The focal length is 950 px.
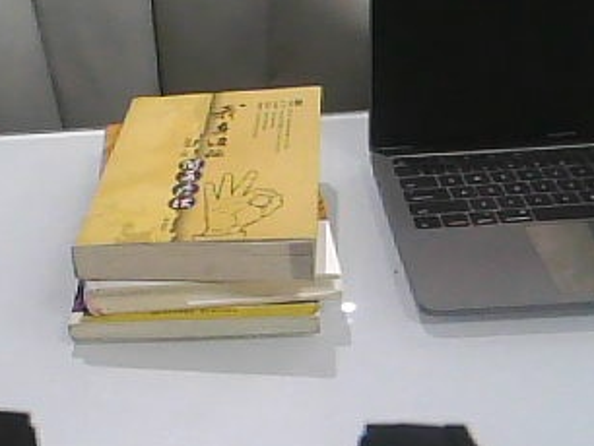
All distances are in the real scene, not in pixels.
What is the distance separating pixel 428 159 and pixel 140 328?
11.28 inches

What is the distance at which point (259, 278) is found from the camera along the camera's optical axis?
56.2 cm

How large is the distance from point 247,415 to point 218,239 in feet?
0.34

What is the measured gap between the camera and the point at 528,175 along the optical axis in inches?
28.40

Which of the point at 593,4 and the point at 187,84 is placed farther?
the point at 187,84

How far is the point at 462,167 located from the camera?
73.5 cm

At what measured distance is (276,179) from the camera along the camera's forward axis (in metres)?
0.61

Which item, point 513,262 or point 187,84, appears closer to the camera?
point 513,262

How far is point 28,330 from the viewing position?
58.6 cm

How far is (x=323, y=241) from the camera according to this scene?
602 mm

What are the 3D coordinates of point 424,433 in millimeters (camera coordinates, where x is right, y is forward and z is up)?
(14, 110, -24)

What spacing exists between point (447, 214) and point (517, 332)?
12.4cm

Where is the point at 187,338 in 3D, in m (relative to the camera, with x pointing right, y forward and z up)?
(-0.067, 0.578, -0.071)

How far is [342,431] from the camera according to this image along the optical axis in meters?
0.51

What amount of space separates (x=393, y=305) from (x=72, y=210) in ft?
0.86

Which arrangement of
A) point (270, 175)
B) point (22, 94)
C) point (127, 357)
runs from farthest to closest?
1. point (22, 94)
2. point (270, 175)
3. point (127, 357)

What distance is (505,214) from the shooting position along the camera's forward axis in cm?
67.7

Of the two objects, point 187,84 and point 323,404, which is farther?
point 187,84

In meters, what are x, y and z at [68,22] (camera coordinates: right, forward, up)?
(-0.250, 1.035, 0.220)

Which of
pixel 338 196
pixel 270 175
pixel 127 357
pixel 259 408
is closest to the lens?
pixel 259 408

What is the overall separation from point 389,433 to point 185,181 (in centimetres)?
51.1

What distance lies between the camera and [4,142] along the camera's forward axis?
807 mm

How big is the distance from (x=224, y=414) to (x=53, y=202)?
0.28 meters
